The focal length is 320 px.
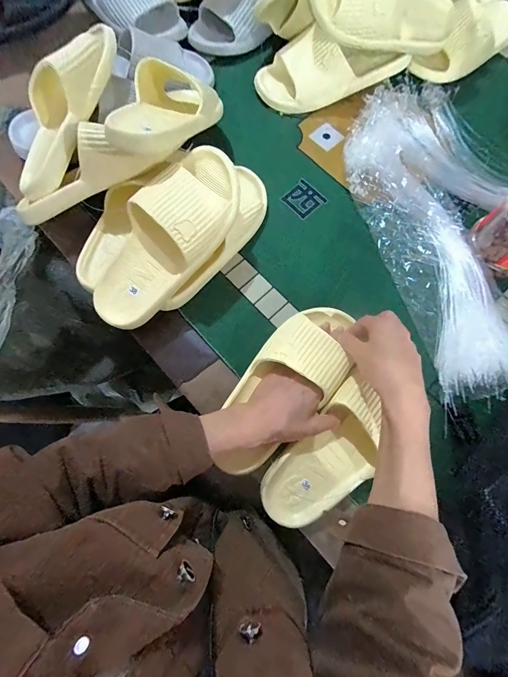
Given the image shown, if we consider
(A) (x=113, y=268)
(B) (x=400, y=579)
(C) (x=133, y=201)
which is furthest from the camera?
(A) (x=113, y=268)

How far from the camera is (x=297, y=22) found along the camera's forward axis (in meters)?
0.531

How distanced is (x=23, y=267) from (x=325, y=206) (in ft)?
1.599

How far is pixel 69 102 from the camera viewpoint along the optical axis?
42.5cm

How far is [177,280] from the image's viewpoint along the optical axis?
0.404 metres

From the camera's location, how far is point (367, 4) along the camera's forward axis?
1.549ft

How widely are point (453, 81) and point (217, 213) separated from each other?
0.536m

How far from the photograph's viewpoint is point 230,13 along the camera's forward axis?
0.557m

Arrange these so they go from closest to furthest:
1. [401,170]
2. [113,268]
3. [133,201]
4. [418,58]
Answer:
1. [133,201]
2. [113,268]
3. [401,170]
4. [418,58]

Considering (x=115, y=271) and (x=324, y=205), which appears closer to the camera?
(x=115, y=271)

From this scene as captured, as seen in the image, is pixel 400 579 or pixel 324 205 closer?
pixel 400 579

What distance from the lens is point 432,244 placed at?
47.9cm

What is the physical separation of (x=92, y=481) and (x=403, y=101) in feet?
2.376

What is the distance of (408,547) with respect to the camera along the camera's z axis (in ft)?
0.869

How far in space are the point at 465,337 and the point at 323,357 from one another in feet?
0.667

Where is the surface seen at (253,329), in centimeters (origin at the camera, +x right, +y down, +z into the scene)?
(-0.1, -1.2, 45.0)

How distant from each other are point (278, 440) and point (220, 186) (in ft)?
1.007

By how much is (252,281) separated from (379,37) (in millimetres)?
432

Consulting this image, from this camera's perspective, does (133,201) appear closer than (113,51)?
Yes

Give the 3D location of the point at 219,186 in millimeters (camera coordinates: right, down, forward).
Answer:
(-42, -184, 391)

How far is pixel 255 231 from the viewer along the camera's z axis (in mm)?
485

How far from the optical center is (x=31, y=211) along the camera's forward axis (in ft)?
1.466

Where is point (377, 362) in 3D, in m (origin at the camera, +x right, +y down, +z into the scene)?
(0.124, 0.024, 0.324)
